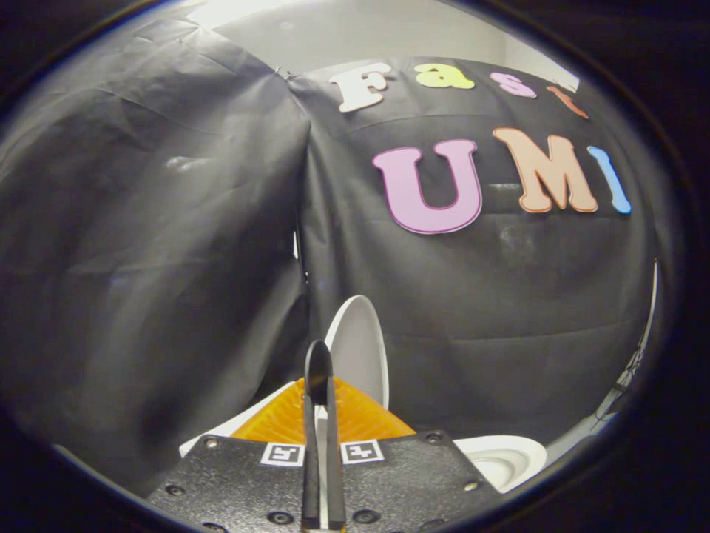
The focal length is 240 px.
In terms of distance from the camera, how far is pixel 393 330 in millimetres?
575

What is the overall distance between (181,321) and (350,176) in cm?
63.7

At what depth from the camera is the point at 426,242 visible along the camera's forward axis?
1.911 feet

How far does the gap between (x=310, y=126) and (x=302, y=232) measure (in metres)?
0.555

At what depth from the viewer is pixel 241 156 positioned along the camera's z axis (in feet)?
1.637

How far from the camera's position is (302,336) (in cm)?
55.1

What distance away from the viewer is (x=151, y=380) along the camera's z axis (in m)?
0.218

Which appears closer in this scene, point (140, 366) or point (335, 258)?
point (140, 366)

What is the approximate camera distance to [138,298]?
0.827ft

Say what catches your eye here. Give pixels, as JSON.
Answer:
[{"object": "toilet bowl", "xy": [507, 460]}, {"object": "pale strip", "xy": [622, 384]}, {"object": "white toilet lid", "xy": [363, 348]}]

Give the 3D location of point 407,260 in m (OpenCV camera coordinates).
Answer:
(0.133, -0.018, 0.590)

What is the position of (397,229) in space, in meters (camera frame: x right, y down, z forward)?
(0.113, -0.112, 0.615)

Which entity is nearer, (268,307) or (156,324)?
(156,324)

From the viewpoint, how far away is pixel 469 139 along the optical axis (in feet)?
1.822

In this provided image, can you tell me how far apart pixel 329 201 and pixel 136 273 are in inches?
21.91

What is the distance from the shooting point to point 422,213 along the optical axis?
0.595 meters

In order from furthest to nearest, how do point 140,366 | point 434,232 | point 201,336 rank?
point 434,232, point 201,336, point 140,366

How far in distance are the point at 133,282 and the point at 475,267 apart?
69.9 centimetres
